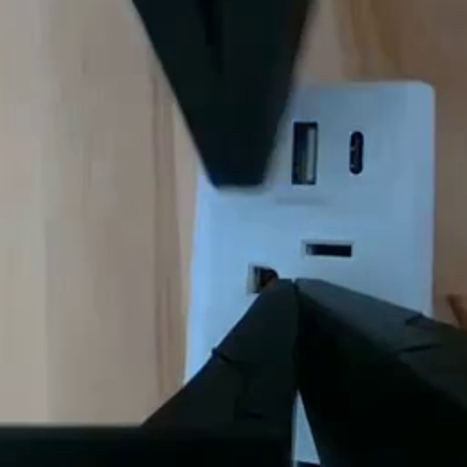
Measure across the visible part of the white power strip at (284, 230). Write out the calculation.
True size: about 4.3 cm
Endpoints: (194, 230), (431, 230)
Size in the image = 431 - 194 = 237 px
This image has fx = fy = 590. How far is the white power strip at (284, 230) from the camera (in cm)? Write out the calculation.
Depth = focal length * true size / size in the image = 590 * 4.3 / 237 = 10.7 cm
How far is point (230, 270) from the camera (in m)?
0.109
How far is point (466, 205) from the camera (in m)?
0.134
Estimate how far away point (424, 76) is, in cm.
14.2
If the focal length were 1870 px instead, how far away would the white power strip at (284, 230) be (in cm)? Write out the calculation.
Depth = focal length * true size / size in the image = 1870 * 4.3 / 237 = 33.9 cm
